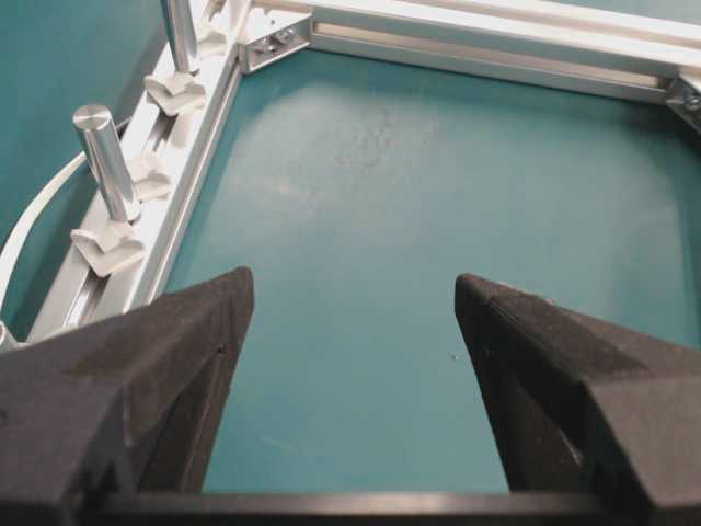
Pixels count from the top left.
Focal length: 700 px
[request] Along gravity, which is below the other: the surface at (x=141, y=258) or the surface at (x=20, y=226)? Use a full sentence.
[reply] The one that's lower is the surface at (x=20, y=226).
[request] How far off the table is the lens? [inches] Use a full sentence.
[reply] The camera is 9.9 inches above the table.
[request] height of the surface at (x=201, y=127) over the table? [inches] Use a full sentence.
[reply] Measured up from the table, the surface at (x=201, y=127) is at 1.1 inches.
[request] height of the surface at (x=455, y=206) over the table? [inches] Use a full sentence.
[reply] The surface at (x=455, y=206) is 0.0 inches above the table.
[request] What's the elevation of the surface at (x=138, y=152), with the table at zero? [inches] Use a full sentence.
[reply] Measured up from the table, the surface at (x=138, y=152) is at 1.2 inches.
